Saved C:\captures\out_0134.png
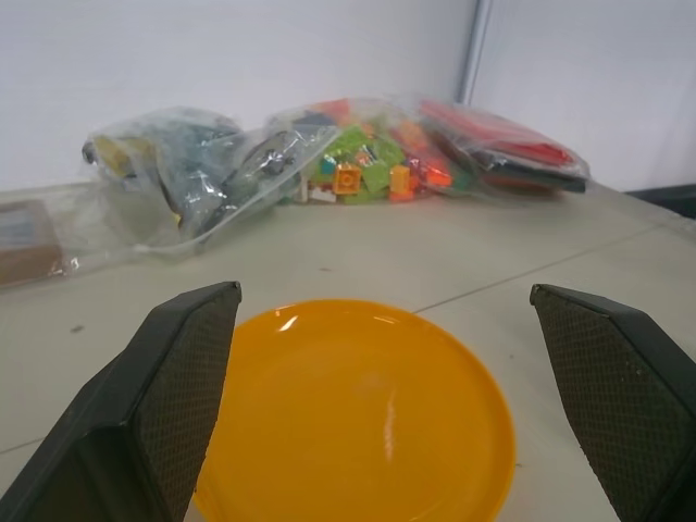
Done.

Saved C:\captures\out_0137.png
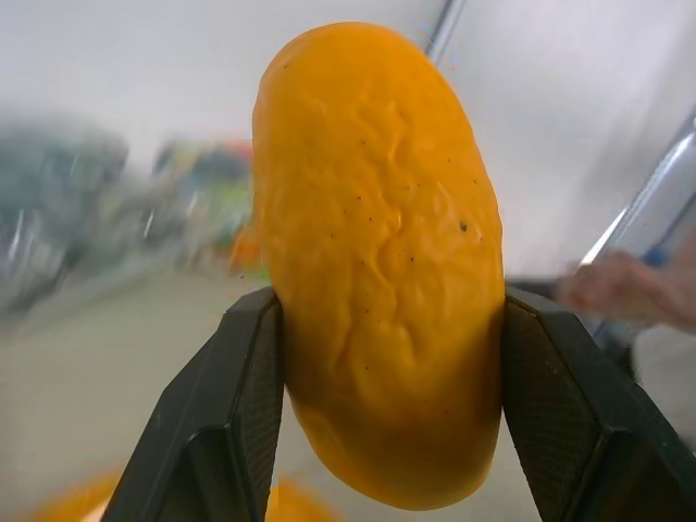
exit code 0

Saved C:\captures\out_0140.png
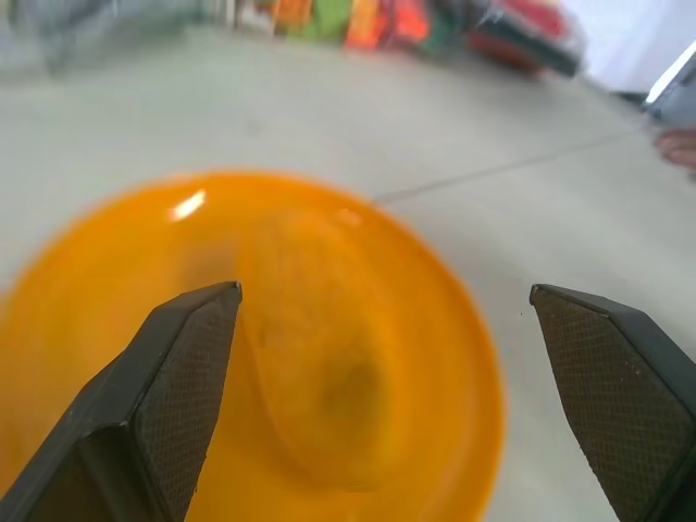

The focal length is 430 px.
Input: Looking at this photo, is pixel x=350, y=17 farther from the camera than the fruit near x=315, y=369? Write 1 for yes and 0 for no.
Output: 1
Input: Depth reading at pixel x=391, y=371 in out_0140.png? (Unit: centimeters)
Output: Approximately 18.9cm.
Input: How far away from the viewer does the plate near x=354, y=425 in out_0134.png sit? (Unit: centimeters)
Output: 25.9cm from the camera.
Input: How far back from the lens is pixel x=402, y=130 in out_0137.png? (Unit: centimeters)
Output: Its depth is about 7.9cm.
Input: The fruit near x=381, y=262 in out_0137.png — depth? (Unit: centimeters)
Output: I'd estimate 7.4cm.
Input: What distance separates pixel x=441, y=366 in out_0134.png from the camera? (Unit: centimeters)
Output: Roughly 30.5cm.
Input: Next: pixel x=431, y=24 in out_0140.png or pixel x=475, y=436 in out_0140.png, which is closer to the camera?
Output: Should be pixel x=475, y=436 in out_0140.png.
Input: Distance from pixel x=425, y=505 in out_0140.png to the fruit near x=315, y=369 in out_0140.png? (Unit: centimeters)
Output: 6.4cm
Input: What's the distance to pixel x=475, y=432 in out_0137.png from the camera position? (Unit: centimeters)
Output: Pixel x=475, y=432 in out_0137.png sits about 8.0cm away.
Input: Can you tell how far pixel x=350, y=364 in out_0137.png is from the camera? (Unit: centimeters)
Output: I'd estimate 7.6cm.
